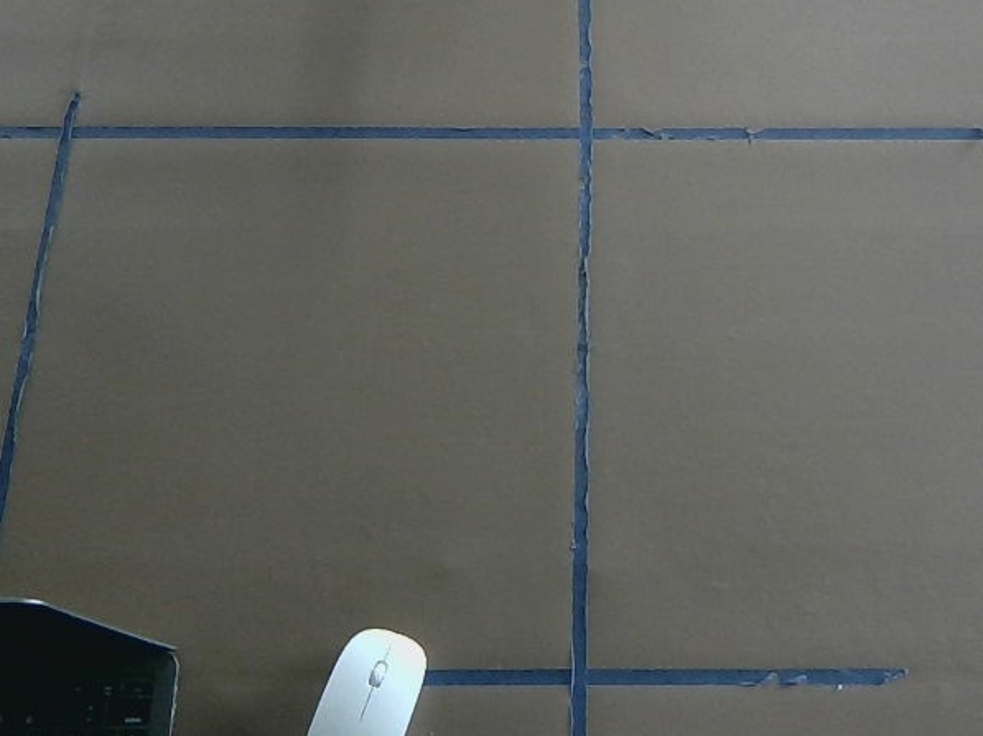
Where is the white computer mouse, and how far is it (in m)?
(372, 689), 0.729 m
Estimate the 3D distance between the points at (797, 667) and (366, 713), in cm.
27.9
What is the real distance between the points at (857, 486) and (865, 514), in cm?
2.0
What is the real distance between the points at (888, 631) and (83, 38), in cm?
76.0
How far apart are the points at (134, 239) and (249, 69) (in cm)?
16.2
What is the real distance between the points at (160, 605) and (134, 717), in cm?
7.0
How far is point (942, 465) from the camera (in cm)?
80.6
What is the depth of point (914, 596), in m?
0.774
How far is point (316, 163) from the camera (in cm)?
88.6
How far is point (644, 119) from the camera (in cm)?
89.9
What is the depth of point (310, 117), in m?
0.897
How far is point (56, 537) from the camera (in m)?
0.787
